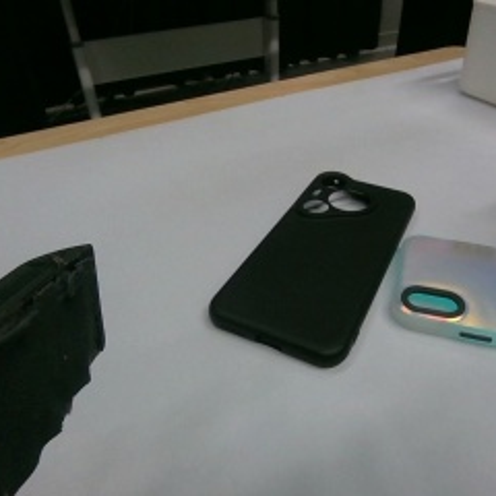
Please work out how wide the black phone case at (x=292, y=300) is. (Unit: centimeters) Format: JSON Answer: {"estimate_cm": 7.3}
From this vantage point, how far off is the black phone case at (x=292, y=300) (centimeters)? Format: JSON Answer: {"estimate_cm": 23.8}
